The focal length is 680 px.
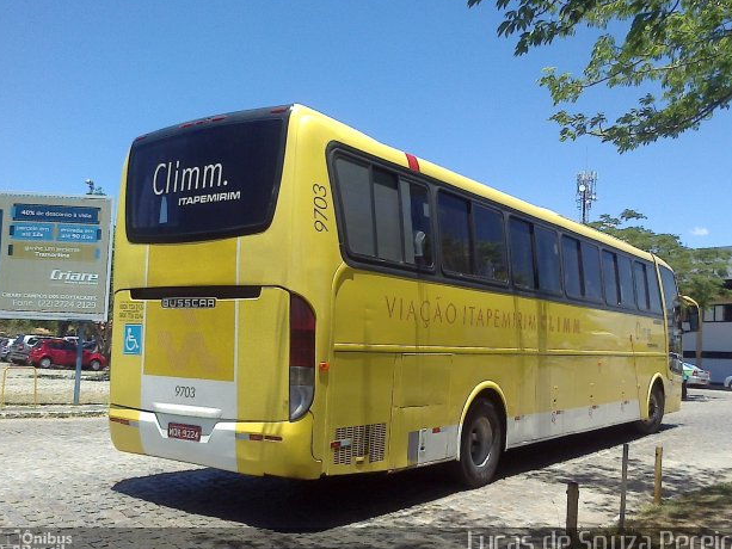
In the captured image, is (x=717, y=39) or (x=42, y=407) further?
(x=42, y=407)

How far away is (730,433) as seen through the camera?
14591mm

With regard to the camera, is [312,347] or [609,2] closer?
[312,347]

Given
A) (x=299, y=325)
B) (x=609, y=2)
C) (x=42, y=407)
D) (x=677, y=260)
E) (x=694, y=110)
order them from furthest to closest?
1. (x=677, y=260)
2. (x=42, y=407)
3. (x=694, y=110)
4. (x=609, y=2)
5. (x=299, y=325)

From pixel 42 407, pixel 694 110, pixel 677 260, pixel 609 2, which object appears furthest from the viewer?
pixel 677 260

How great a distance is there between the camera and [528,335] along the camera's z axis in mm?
9272

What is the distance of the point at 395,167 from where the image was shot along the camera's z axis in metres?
7.08

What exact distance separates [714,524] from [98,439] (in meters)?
9.22

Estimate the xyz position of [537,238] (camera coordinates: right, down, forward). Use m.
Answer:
(2.45, -0.52, 9.75)

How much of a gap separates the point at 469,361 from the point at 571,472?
2889 millimetres

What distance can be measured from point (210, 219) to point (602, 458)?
298 inches

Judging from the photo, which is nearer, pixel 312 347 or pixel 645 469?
pixel 312 347

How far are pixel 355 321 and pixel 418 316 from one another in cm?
101

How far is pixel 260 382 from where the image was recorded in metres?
6.03

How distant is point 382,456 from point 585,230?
249 inches

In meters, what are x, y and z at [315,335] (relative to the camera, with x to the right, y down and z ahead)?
(-0.44, 0.54, 5.97)

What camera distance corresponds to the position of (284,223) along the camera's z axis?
602 centimetres

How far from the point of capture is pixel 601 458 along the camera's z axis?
35.5 feet

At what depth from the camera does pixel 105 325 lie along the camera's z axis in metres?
39.9

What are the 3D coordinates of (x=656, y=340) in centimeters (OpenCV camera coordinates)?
(595, 136, 1402)

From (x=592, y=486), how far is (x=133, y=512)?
216 inches

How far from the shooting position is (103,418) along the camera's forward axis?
49.3 feet

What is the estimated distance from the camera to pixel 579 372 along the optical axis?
10750mm
